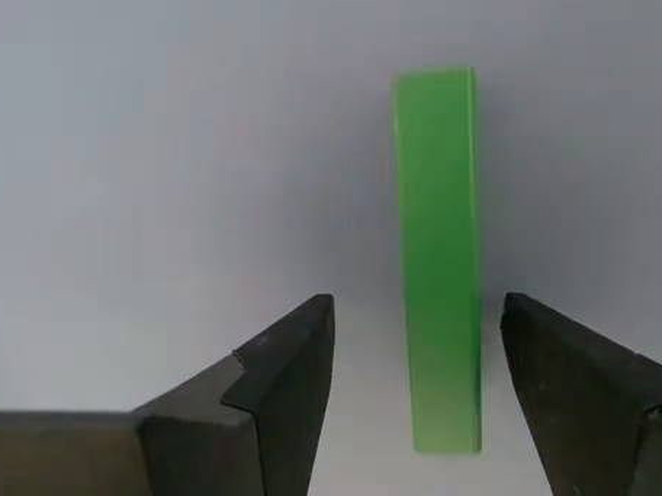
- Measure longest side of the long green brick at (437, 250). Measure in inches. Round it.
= 3
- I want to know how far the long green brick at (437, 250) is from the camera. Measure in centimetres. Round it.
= 9
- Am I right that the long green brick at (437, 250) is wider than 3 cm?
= no
